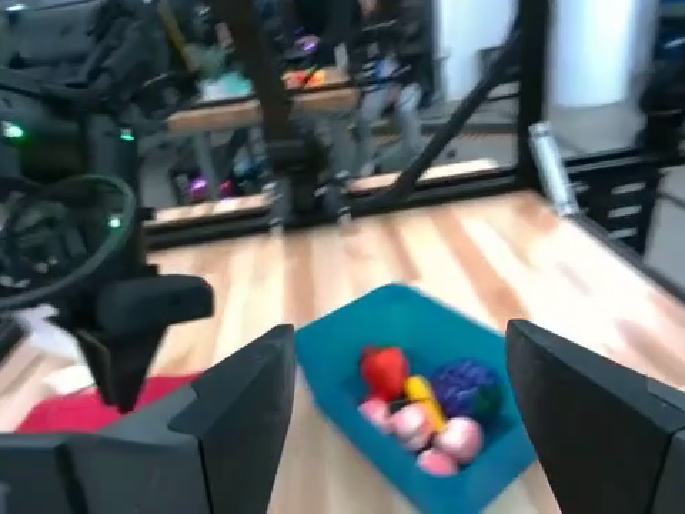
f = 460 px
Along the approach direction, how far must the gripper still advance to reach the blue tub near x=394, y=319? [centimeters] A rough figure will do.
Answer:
About 30 cm
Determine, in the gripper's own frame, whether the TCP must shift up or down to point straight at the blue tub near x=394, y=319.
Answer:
Down
